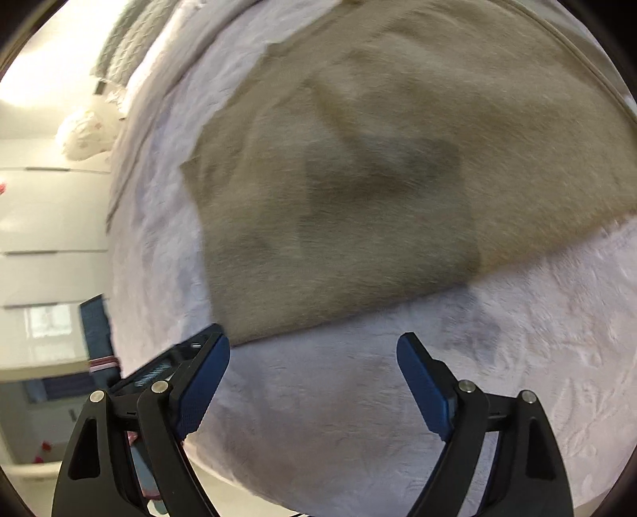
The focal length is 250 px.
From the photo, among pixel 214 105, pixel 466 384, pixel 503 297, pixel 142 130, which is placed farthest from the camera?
pixel 142 130

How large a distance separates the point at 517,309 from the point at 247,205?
21.4 centimetres

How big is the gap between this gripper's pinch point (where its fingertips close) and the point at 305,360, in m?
0.06

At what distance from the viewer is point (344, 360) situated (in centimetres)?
16.1

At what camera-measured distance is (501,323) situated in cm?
10.1

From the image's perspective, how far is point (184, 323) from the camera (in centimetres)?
29.7

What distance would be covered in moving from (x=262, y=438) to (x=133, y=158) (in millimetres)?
722

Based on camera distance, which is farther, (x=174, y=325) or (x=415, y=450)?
(x=174, y=325)

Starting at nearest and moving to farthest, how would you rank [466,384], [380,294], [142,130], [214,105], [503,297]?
[466,384] < [503,297] < [380,294] < [214,105] < [142,130]

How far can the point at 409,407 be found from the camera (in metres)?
0.13

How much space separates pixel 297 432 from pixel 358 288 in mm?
143

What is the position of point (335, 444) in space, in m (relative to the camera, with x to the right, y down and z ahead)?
(0.018, 0.143, 0.162)

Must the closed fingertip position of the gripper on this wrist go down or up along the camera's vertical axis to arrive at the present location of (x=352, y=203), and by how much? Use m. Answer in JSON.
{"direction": "up", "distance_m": 0.076}

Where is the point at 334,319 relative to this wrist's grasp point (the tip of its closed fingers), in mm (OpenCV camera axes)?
(13, -2, 34)

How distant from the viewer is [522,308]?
0.310 ft

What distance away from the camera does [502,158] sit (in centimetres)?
8.9

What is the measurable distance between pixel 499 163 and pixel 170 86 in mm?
637

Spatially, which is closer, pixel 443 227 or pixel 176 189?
pixel 443 227

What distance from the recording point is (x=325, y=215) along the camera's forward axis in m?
0.16

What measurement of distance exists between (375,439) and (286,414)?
8.3 centimetres

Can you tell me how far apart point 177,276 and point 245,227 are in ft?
0.56

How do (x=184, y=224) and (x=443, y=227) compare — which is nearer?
(x=443, y=227)

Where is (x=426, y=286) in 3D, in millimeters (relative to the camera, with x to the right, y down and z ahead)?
(63, 10, 127)

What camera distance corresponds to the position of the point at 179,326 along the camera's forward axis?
1.002ft

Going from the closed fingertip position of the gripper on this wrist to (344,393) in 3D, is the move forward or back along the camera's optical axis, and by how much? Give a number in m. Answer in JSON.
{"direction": "forward", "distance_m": 0.032}

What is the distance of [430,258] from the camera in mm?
122

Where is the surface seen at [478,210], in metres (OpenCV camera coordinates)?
(0.087, -0.030, 0.105)
